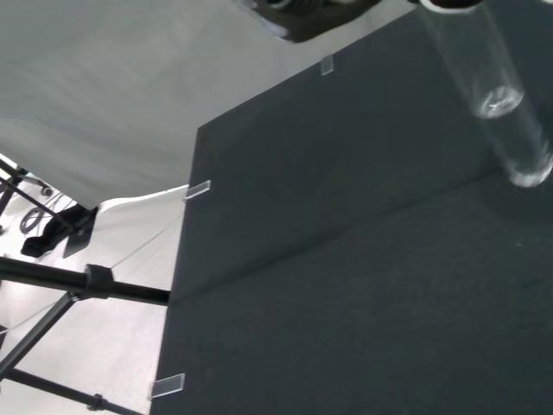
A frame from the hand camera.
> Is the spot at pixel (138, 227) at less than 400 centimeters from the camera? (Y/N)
Y.
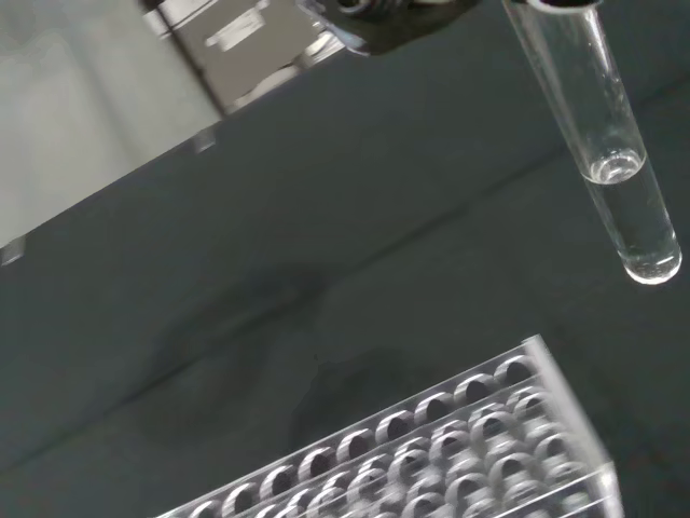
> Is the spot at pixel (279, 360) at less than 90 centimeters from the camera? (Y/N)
Y.
